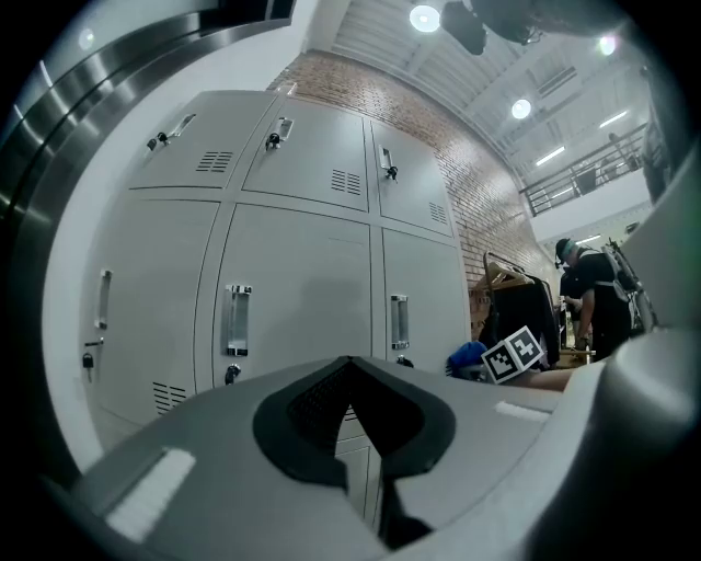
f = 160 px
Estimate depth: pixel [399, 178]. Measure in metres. 0.418 metres.
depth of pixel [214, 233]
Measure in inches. 8.9 inches.
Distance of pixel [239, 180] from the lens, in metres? 0.256 metres.
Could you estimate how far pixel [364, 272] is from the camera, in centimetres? 30.9 centimetres.
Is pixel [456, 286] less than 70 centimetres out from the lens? Yes.
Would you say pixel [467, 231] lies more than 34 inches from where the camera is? Yes.
